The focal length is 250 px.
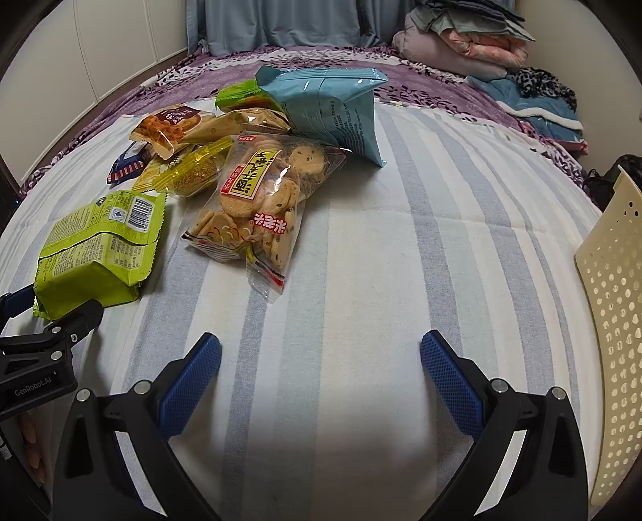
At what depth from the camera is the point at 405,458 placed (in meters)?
0.077

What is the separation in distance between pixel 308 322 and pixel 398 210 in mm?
98

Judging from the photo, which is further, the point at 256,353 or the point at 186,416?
the point at 256,353

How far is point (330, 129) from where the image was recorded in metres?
0.139

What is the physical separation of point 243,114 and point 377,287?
0.529 ft

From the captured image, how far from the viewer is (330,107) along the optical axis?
0.120 m

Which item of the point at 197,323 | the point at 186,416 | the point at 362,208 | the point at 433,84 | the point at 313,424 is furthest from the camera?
the point at 433,84

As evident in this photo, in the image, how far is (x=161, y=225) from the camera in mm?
137

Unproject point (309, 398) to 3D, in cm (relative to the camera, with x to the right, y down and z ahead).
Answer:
(-0.5, 5.8, 9.5)

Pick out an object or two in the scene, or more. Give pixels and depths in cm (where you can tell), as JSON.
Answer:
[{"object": "cream perforated basket", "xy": [614, 320]}, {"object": "curtain", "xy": [281, 20]}, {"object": "biscuit bag", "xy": [261, 200], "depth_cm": 11.7}]

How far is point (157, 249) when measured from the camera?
0.140m

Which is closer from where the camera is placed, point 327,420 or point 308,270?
point 327,420

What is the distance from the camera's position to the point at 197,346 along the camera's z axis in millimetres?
91

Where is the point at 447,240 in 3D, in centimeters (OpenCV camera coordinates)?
(8.3, -1.6, 14.5)

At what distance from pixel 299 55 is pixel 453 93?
0.643 m

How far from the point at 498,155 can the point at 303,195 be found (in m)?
0.286

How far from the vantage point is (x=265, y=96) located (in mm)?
181

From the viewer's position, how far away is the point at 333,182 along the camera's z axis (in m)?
0.175
